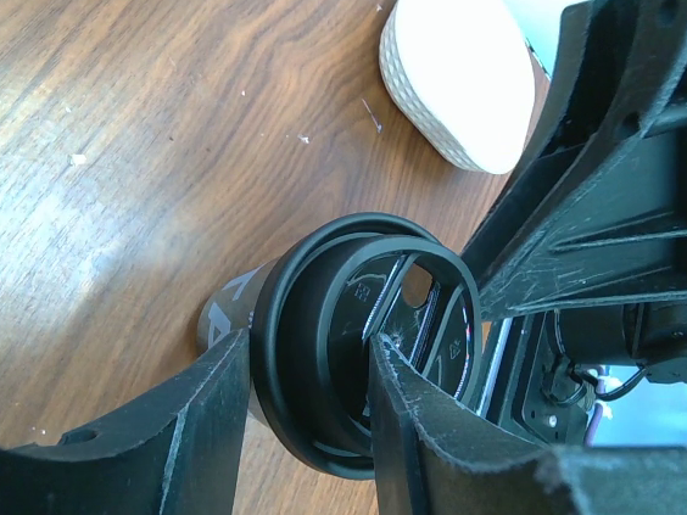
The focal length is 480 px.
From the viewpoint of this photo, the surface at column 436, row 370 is 6.3 in away.
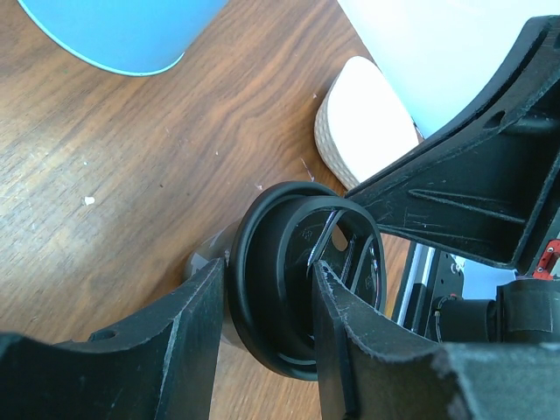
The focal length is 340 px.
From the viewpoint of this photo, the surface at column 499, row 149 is 5.2 in away.
